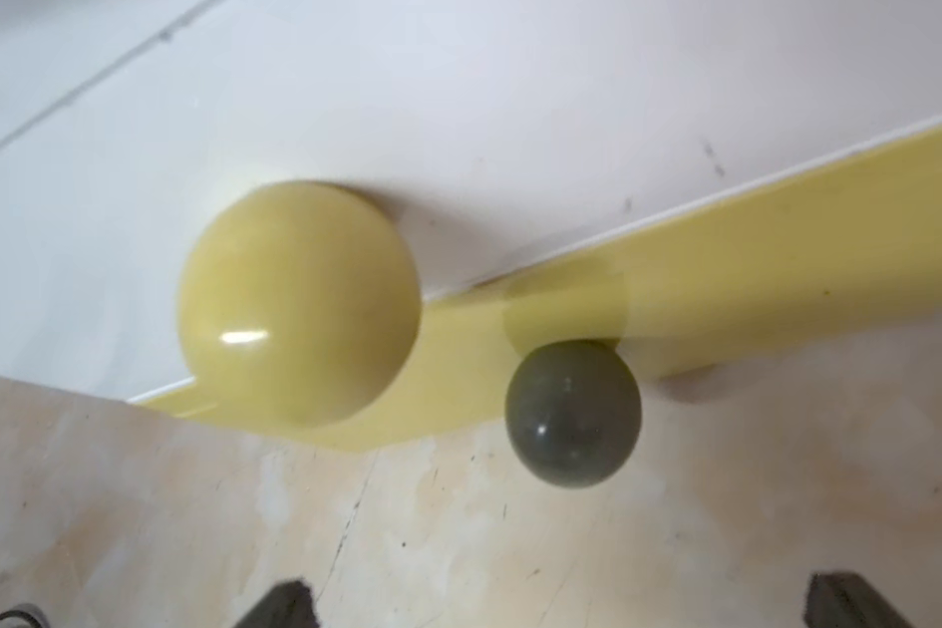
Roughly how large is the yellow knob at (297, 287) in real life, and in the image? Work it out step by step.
Physical size ~ 2.7 cm
Edge pixels: (291, 183), (306, 426)
Size in pixels = sqrt((306 - 291)**2 + (426 - 183)**2) = 243 px
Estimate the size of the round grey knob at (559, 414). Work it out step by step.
Physical size ~ 2.7 cm
Edge pixels: (505, 414), (641, 414)
Size in pixels = 641 - 505 = 136 px
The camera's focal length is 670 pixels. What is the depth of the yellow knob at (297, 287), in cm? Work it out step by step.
Depth = focal length * physical size / size in pixels = 670 * 2.7 / 243 = 7.4 cm
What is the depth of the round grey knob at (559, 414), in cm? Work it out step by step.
Depth = focal length * physical size / size in pixels = 670 * 2.7 / 136 = 13.3 cm
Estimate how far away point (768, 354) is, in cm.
15.7
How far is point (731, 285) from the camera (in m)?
0.122
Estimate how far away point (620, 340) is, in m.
0.141
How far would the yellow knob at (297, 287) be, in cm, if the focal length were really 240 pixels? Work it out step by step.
Depth = focal length * physical size / size in pixels = 240 * 2.7 / 243 = 2.7 cm
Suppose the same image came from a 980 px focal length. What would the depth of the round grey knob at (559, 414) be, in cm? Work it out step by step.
Depth = focal length * physical size / size in pixels = 980 * 2.7 / 136 = 19.5 cm
